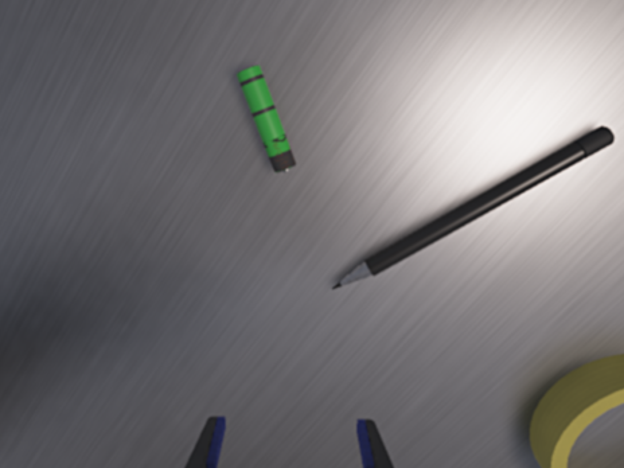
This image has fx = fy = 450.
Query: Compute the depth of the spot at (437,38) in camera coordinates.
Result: around 19.3 cm
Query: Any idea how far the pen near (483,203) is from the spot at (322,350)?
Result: around 10.8 cm
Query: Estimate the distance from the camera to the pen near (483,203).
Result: around 20.4 cm
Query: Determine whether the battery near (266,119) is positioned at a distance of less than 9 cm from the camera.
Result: no
